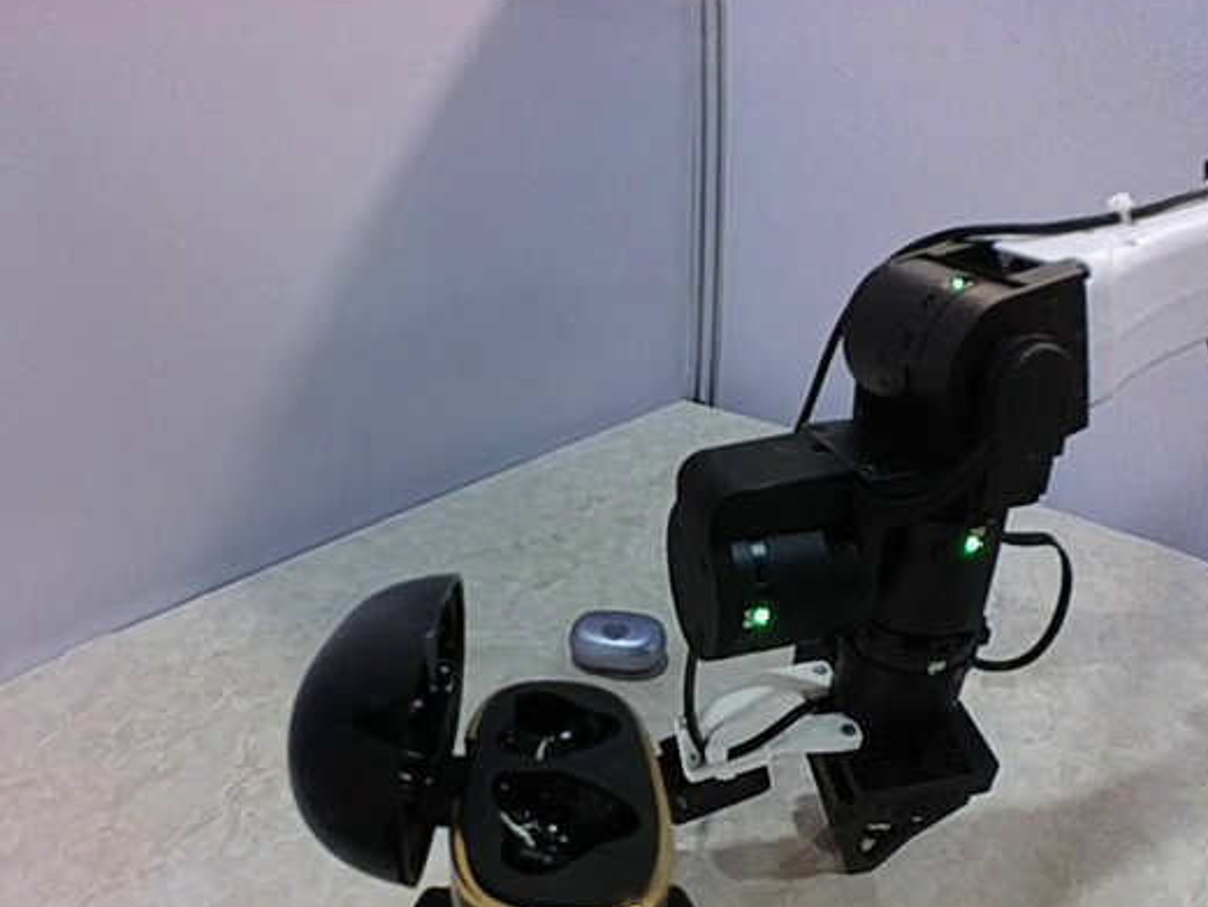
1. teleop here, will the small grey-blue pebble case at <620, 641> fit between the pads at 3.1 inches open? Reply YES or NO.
YES.
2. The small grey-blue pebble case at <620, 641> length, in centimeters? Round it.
6
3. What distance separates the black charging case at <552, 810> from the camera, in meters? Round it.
0.08
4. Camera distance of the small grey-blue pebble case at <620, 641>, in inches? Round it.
20
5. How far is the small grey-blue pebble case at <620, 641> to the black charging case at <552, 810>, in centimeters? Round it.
43
